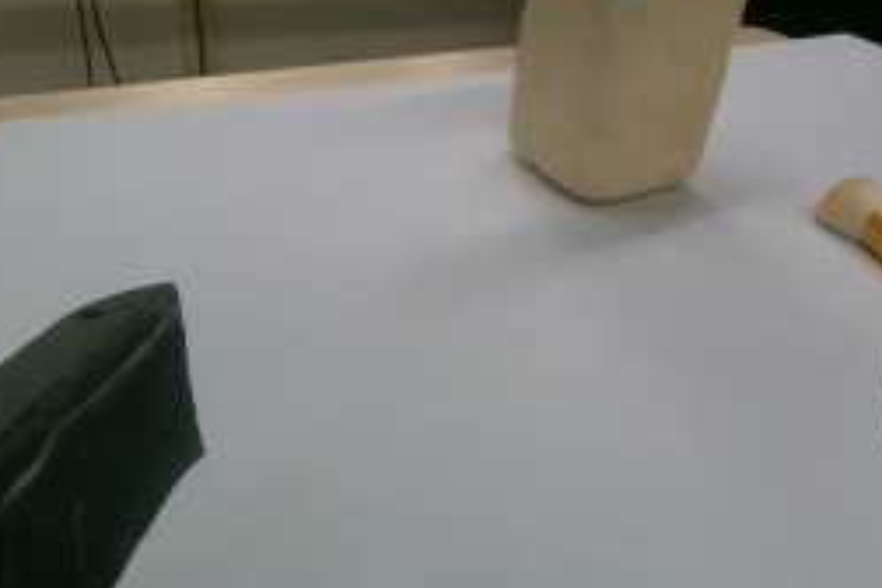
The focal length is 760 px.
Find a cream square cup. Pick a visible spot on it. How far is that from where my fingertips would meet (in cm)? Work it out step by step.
Where the fingertips would meet: pixel (535, 307), depth ≈ 11.2 cm
Cream square cup: pixel (628, 36), depth ≈ 31.9 cm
Ahead = object depth − fingertip depth = 31.9 − 11.2 = 20.7 cm
Right of the fingertips ≈ 5.9 cm
Down from the fingertips ≈ -10.2 cm
Distance = √(ahead² + right² + down²) = √(20.7² + 5.9² + (-10.2)²) = 23.8 cm
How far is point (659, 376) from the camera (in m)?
0.267
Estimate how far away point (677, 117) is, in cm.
35.5
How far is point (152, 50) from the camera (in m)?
1.441
